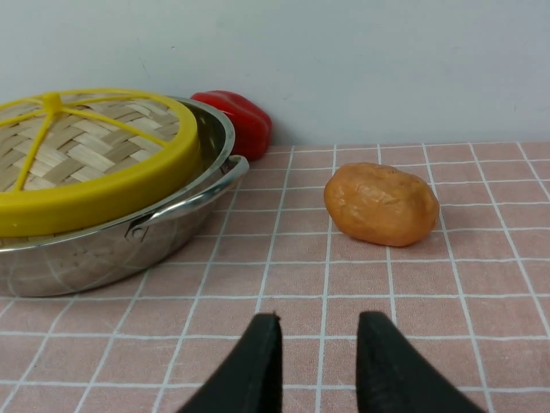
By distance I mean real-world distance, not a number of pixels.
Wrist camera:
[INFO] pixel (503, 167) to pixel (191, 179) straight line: 29.4 cm
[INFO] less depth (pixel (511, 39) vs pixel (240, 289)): pixel (240, 289)
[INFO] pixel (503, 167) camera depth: 49.0 cm
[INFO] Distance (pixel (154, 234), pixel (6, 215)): 9.4 cm
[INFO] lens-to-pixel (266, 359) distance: 9.3 cm
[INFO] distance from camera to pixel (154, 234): 38.1 cm
